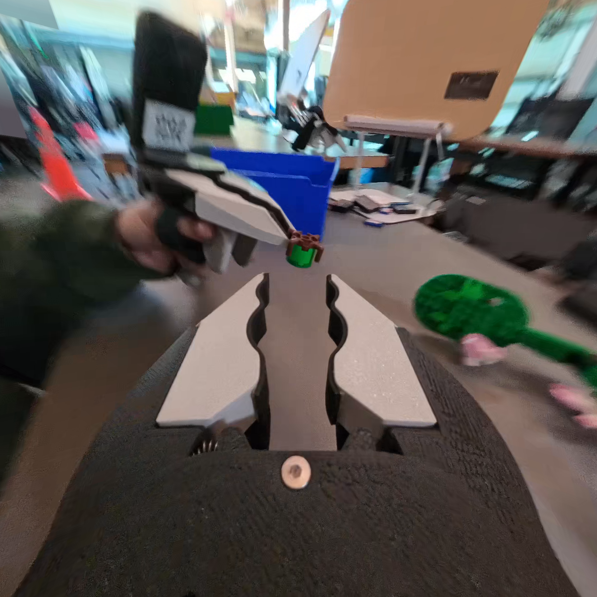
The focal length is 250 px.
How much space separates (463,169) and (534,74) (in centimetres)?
229.0

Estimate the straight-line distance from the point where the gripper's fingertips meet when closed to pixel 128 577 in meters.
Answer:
0.130

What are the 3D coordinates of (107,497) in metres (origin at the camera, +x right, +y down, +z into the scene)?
(-0.038, 0.040, 0.050)

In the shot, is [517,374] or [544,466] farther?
[517,374]

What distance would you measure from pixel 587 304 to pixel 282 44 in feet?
22.628

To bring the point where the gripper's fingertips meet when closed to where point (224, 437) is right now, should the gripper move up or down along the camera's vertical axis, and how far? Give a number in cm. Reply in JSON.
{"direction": "down", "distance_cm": 4.6}

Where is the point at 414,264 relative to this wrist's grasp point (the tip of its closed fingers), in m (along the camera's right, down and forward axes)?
(0.177, -0.038, 0.228)

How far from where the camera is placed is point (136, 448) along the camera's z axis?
0.058m

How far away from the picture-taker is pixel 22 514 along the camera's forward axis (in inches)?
5.54

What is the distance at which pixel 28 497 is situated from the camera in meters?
0.147

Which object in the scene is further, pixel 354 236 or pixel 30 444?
pixel 354 236

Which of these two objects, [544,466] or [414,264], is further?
[414,264]

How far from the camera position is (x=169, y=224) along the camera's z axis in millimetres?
187

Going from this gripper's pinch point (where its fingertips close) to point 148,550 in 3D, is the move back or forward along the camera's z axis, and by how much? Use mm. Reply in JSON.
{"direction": "back", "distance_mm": 112}

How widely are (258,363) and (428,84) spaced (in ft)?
2.008

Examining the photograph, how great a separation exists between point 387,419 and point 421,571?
28mm

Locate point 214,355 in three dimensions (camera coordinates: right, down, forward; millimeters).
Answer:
(-28, 19, 82)

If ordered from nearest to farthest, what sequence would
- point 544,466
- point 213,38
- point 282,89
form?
point 544,466 → point 282,89 → point 213,38

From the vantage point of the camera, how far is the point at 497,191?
6.328ft

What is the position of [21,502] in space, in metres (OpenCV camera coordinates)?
(-0.160, 0.118, 0.145)

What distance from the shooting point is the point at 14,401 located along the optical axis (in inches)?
7.70

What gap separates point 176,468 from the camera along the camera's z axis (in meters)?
0.051

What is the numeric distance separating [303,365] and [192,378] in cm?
16.0

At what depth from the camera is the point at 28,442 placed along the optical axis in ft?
0.555

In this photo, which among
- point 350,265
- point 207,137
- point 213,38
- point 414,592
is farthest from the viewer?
point 213,38

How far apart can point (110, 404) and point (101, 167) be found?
4869 mm

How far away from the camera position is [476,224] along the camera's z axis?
525mm
